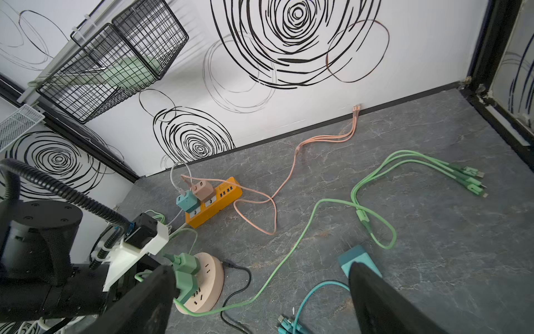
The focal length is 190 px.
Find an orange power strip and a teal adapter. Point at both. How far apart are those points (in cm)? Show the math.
Orange power strip: pixel (229, 193), depth ≈ 47.0 cm
Teal adapter: pixel (188, 202), depth ≈ 46.9 cm
Offset across the image ≈ 10.5 cm
Depth offset = 47.0 − 46.9 = 0.1 cm
Total distance = √(offset across the image² + depth offset²) = √(10.5² + 0.1²) = 10.5 cm
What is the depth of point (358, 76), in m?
0.436
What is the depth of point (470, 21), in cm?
33.7
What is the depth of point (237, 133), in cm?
62.8
